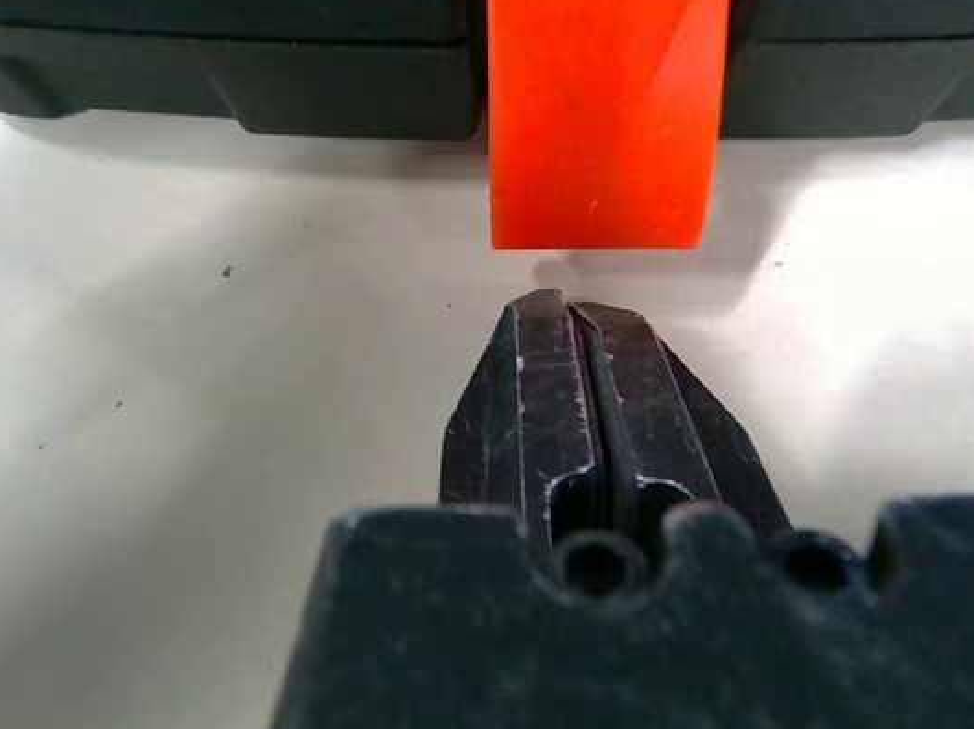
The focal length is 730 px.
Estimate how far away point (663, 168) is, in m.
0.085
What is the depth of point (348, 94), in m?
0.107
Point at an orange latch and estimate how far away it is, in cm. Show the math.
Pixel: (608, 91)
Opposite edges: (488, 95), (722, 95)
Size in the image = 722 − 488 = 234 px
Real size ≈ 2.6 cm
Distance from the camera = focal length × real size / size in the image = 730 × 2.6 / 234 = 8.1 cm
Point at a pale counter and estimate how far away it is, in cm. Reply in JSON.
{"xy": [159, 415], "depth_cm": 10.3}
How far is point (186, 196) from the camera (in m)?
0.119
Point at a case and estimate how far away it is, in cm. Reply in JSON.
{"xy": [192, 45], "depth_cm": 9.7}
